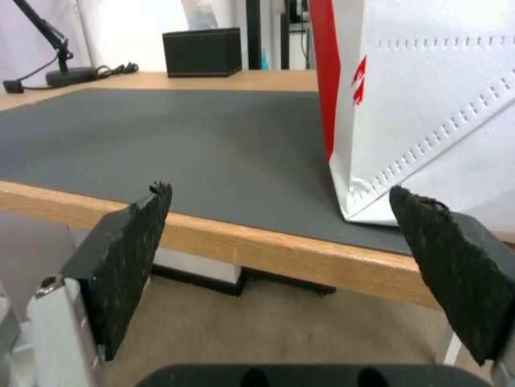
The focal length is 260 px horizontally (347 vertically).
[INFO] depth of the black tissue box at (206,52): 737 mm.
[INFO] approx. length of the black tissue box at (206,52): 223 mm.
